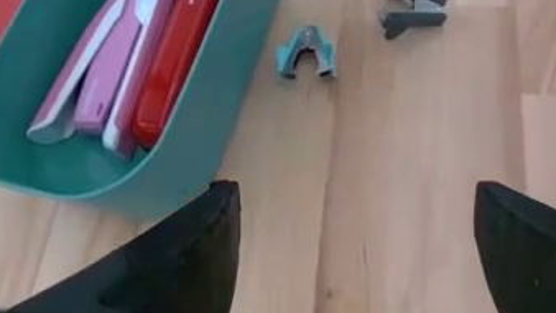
**Question:** How far apart are the red stapler at [183, 23] and the spot at [71, 259] in real space, point to point, in inches? Tell me briefly.
**Answer:** About 7.5 inches, straight-line.

**Question:** Compute the depth of the red stapler at [183, 23] in camera coordinates. Give it in inches. Tell me briefly.
**Answer:** Approximately 15.4 inches.

**Question:** Can you tell how far the spot at [333, 127] is from the camera, in inches? Tell me briefly.
**Answer:** 15.8 inches.

**Question:** the spot at [265, 193] further than 12 inches from cam
**Answer:** yes

**Question:** Ranking the spot at [71, 259] and the spot at [216, 249] by distance from the camera, which comes out farther? Tell me briefly.
**Answer:** The spot at [71, 259] lies farther out.

**Question:** what depth is the spot at [444, 53] at
Give it in inches. Tell me briefly.
**Answer:** Estimated at 16.0 inches.

